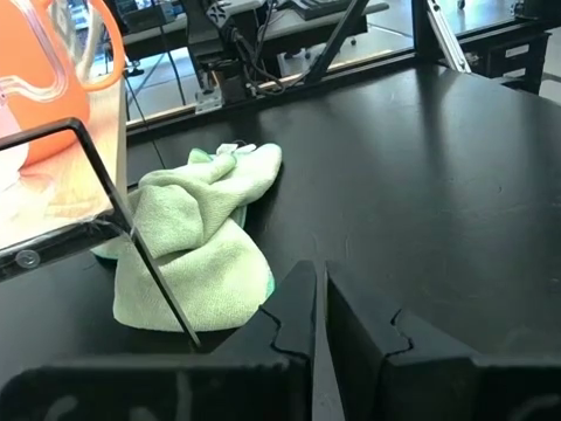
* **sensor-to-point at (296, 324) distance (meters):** 0.068
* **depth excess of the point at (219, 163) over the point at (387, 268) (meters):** 0.178
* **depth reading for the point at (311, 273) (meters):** 0.096
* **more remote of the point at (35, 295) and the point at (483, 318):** point at (35, 295)
